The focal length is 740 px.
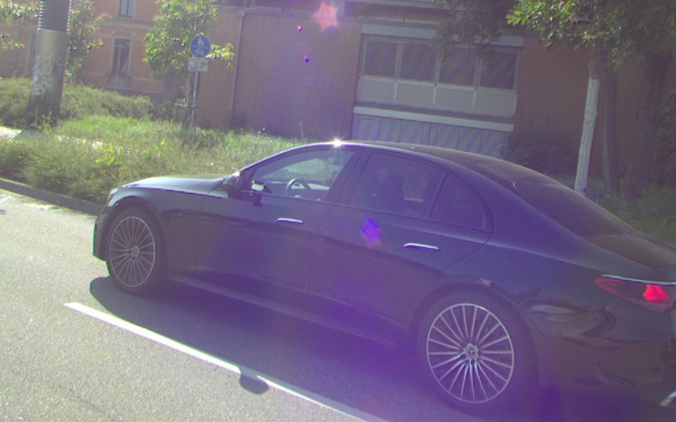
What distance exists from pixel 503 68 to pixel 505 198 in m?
22.6

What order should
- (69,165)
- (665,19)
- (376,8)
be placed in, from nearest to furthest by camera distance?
(665,19) → (69,165) → (376,8)

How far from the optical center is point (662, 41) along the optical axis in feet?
20.2

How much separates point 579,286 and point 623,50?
426cm

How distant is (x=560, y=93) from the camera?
83.5 feet

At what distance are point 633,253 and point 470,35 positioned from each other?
15.2 m

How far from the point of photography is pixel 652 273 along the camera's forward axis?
402 centimetres

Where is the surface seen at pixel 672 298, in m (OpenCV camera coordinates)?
(1.74, 0.43, 3.98)

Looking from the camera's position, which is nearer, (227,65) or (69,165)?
(69,165)

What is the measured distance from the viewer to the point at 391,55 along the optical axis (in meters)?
27.1

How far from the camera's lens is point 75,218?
9.55 metres

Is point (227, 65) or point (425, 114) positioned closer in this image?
point (227, 65)

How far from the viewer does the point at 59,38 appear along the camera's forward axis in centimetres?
2287

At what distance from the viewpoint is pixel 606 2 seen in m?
7.12

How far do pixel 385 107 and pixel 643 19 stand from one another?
69.6 ft

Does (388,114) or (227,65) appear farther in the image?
(388,114)

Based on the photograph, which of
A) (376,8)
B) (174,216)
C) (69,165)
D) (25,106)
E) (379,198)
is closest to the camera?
(379,198)

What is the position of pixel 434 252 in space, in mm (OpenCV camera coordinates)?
(582, 236, 4552)

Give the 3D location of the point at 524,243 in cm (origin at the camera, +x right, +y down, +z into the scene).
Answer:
(110, 18, 445)

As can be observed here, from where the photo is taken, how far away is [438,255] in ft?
15.0

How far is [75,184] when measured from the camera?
413 inches

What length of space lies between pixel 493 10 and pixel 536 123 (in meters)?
12.3

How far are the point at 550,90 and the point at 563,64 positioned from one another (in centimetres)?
96
